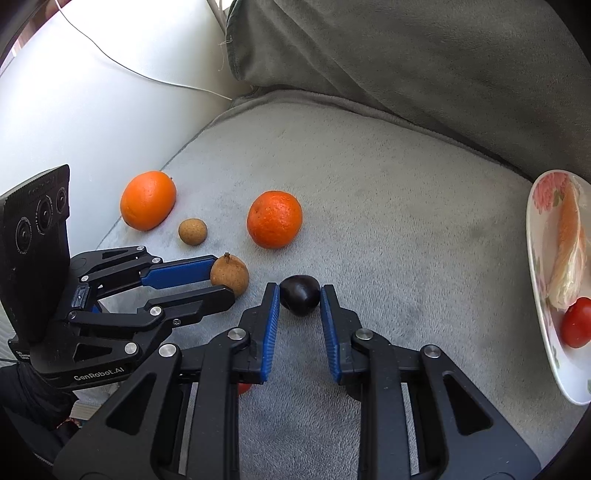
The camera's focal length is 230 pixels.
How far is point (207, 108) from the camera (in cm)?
33.0
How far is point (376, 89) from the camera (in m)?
0.190
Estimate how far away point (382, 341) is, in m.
0.074
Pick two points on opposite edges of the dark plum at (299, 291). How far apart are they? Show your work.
True size ~ 2.3 cm
Opposite edges: (299, 274), (301, 315)
Apparent size = sqrt((301 - 299)**2 + (315 - 274)**2) = 41 px
